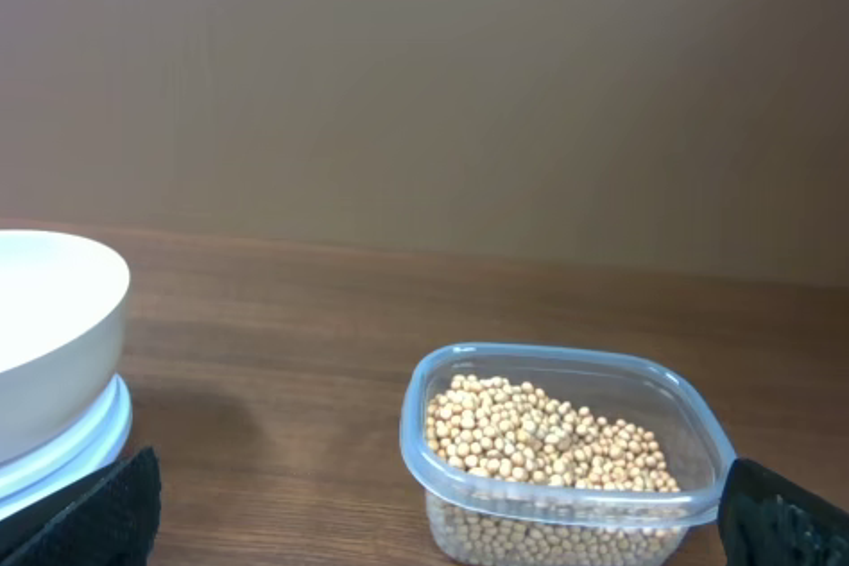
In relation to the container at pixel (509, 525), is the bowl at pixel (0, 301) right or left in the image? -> Left
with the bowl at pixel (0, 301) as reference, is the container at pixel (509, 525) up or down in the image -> Down
